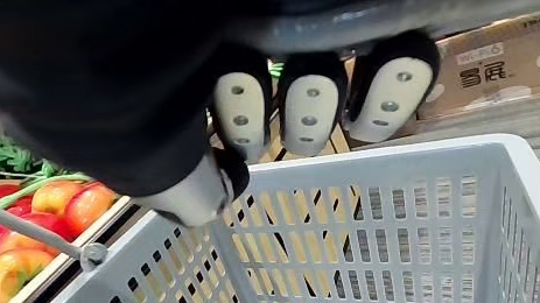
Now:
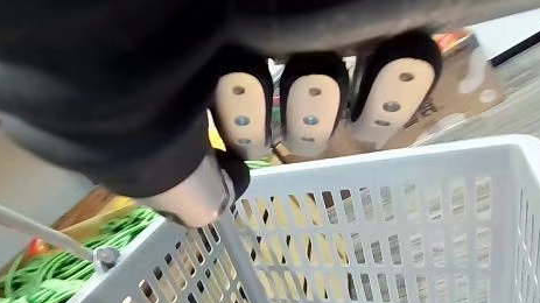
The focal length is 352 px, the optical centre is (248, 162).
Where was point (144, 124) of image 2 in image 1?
on the gripper
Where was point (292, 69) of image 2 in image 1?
on the gripper
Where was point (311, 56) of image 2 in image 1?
on the gripper
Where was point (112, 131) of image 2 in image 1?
on the gripper
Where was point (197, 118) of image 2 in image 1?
on the gripper
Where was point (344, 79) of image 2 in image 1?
on the gripper
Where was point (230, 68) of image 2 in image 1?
on the gripper
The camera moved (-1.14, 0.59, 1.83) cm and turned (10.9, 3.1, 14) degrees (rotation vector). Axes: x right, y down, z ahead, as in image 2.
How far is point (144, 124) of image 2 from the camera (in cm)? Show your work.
In image 1: it moves with the camera, so can't triangulate
Depth by eye ~ 6.4 cm
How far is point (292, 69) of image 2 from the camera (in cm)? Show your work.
In image 1: it moves with the camera, so can't triangulate
Depth by eye ~ 8.1 cm
